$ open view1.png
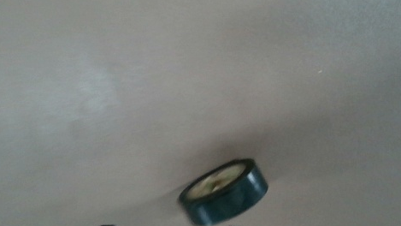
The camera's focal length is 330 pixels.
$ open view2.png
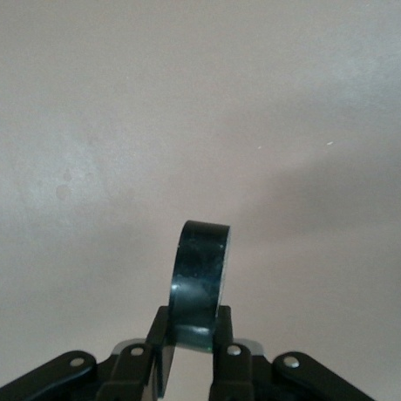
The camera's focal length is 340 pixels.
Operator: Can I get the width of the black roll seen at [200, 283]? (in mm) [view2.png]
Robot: 20 mm
